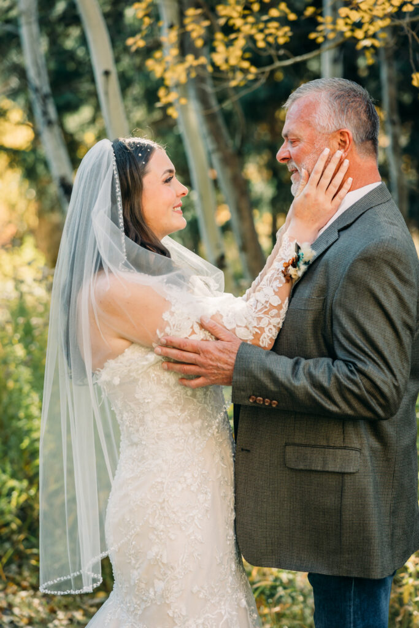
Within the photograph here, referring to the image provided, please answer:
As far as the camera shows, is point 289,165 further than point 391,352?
Yes

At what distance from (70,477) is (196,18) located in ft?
13.3

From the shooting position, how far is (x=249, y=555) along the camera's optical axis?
7.76 feet

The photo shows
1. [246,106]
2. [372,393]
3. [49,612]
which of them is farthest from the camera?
[246,106]

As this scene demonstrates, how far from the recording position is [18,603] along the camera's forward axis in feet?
13.9

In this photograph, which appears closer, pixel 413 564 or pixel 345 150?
pixel 345 150

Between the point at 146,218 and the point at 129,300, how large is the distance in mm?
467

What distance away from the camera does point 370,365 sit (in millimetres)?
2096

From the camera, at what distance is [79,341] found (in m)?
2.61

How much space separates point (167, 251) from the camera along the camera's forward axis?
2.83 m

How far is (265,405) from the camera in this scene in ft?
7.36

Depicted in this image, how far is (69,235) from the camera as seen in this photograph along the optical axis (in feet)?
8.79

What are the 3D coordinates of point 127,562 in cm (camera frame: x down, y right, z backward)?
(102, -33, -251)

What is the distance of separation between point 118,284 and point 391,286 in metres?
1.04

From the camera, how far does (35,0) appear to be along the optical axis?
6152 millimetres

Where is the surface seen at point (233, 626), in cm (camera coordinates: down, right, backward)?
(124, 9, -243)

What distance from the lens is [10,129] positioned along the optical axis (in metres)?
12.2

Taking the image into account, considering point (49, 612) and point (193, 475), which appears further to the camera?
point (49, 612)

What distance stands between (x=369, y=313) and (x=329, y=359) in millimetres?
211

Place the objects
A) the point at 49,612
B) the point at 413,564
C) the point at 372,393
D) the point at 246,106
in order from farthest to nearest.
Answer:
the point at 246,106 → the point at 49,612 → the point at 413,564 → the point at 372,393

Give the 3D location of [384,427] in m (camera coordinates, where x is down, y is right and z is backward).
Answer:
(0.42, 0.65, -2.28)

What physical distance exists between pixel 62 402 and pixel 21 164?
912cm

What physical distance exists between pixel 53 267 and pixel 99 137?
2.32 m
